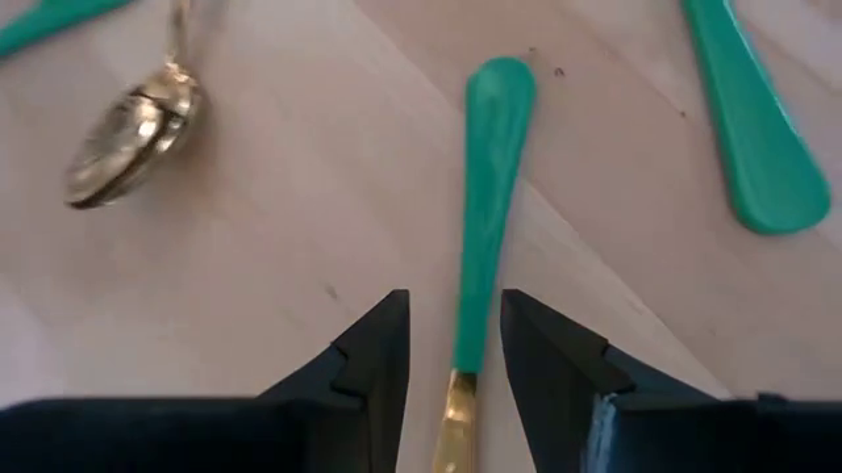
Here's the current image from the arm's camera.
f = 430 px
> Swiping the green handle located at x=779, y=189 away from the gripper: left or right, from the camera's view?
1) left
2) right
2
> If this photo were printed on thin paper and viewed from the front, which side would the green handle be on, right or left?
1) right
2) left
1
